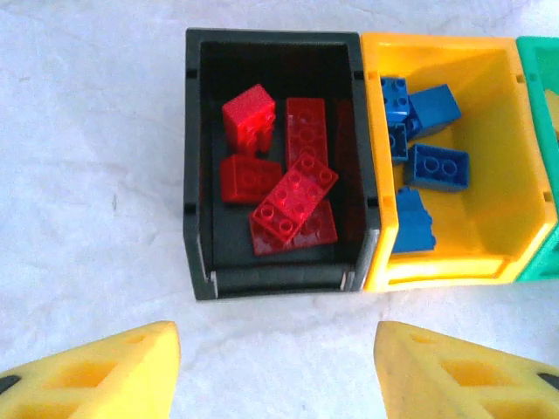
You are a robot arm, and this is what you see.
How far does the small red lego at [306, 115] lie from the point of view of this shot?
Close to 28.3 cm.

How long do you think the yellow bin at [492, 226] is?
Around 18.3 cm long.

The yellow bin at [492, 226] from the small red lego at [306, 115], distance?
It's about 17.3 cm.

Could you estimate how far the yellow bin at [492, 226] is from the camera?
Close to 26.9 cm.

